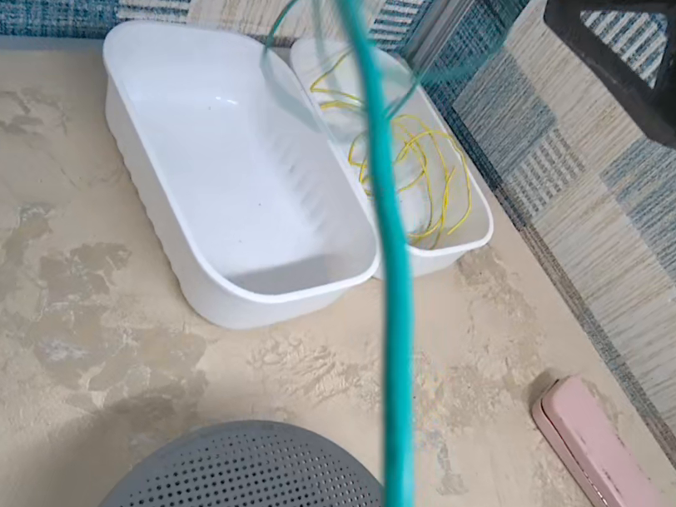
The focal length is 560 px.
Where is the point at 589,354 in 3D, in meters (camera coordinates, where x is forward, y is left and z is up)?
(0.644, -0.307, -0.115)

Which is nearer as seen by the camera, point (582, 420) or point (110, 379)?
point (110, 379)

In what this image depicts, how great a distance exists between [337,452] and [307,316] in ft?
0.498

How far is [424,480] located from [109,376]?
248 mm

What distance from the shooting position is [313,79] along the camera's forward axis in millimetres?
601

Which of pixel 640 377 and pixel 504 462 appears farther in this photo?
pixel 640 377

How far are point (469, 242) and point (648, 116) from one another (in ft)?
1.066

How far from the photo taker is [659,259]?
25.25 inches

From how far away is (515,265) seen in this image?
67.0 centimetres

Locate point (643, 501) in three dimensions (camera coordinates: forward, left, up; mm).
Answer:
(505, -305, -232)

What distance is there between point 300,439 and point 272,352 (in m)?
0.114

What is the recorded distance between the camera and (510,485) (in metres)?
0.479

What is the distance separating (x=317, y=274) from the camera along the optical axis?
0.505 m

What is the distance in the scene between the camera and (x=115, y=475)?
34.7cm

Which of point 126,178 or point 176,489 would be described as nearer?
point 176,489

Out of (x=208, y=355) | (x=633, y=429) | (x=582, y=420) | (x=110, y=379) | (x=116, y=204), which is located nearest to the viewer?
(x=110, y=379)

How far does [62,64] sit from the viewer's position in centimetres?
51.0

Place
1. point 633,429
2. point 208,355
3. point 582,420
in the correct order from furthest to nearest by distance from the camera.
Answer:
point 633,429, point 582,420, point 208,355

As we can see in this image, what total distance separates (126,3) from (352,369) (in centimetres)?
37.3

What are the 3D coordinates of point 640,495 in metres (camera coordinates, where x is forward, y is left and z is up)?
(0.509, -0.305, -0.228)

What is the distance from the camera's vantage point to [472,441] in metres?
0.487

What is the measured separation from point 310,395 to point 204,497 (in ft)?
0.496

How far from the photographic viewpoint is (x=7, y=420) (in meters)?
0.340
